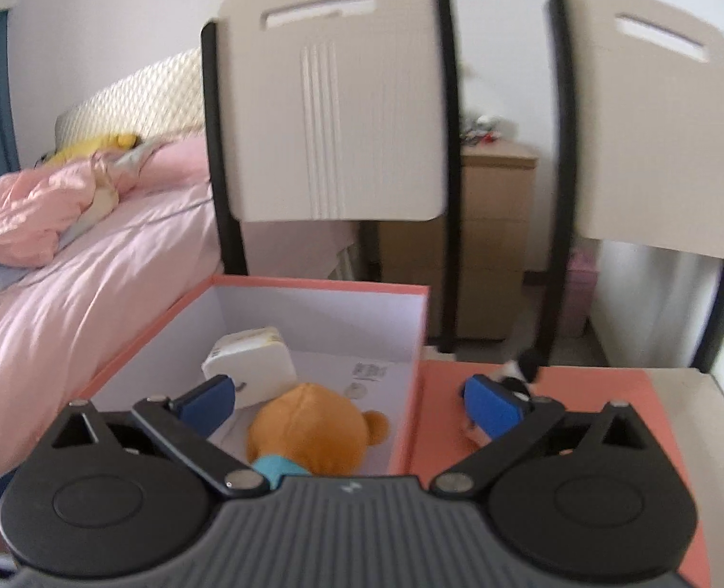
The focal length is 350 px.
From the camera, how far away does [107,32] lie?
3.597ft

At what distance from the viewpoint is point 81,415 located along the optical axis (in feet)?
0.216

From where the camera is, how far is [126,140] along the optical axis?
3.984 feet

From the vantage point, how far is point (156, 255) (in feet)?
1.392

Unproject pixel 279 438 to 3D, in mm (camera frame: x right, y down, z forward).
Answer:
(-68, 121, 276)

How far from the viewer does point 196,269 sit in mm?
457

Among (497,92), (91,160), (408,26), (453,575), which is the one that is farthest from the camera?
(497,92)

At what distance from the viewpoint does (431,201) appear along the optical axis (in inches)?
16.10

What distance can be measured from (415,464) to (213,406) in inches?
9.23

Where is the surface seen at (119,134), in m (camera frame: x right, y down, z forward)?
(-1.107, -0.737, 1.238)

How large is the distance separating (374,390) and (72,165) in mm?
1126

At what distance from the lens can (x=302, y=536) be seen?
0.140 ft

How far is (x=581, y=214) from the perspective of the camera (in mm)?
350

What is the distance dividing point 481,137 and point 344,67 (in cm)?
74.8

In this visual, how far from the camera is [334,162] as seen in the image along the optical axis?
415 millimetres

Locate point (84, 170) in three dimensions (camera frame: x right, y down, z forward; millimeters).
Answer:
(-795, -359, 752)

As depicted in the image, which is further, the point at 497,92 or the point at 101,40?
the point at 101,40

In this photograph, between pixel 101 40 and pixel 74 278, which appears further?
pixel 101 40

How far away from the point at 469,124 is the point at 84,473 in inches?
49.34

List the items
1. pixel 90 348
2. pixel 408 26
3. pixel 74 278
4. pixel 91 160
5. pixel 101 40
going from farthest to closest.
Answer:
pixel 101 40 > pixel 91 160 > pixel 74 278 > pixel 408 26 > pixel 90 348

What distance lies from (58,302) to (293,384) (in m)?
0.310

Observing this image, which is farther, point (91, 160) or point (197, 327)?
point (91, 160)

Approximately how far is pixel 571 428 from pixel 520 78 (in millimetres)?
1283
